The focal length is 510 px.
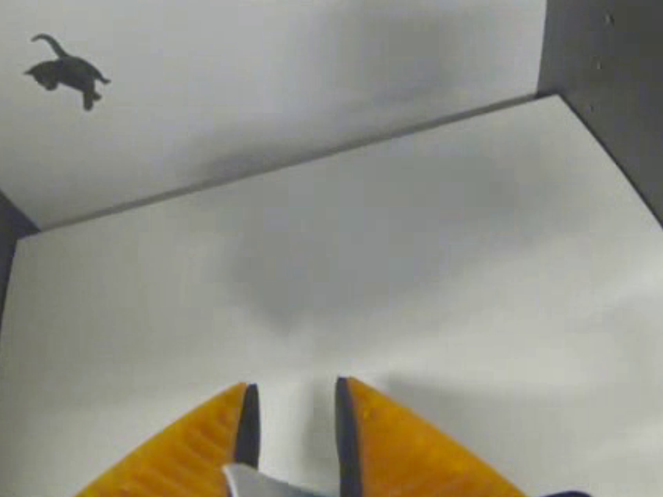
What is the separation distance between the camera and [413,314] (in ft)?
0.686

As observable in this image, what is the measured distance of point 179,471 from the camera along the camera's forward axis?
3.85 inches

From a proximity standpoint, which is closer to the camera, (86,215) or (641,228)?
(641,228)

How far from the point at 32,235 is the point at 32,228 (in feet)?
0.071

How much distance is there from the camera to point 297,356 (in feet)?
0.682

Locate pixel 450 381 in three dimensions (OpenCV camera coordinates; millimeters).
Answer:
(46, 60, 191)

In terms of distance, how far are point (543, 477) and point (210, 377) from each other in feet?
0.461

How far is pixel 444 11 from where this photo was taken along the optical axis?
0.770 ft

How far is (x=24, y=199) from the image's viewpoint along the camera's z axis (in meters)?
0.278

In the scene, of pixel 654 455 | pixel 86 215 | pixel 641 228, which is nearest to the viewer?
pixel 654 455

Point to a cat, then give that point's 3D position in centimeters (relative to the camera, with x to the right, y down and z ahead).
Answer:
[68,72], at (-12.9, -9.6, 21.4)

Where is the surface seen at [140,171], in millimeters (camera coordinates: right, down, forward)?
(-112, -50, 282)

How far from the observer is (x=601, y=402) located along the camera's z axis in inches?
6.80

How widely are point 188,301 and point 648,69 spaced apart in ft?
0.796

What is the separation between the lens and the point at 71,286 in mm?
244

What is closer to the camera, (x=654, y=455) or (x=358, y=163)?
(x=654, y=455)

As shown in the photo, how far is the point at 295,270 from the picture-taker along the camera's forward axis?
0.758 ft

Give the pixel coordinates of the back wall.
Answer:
[226, 76]

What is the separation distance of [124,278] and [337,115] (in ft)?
0.508
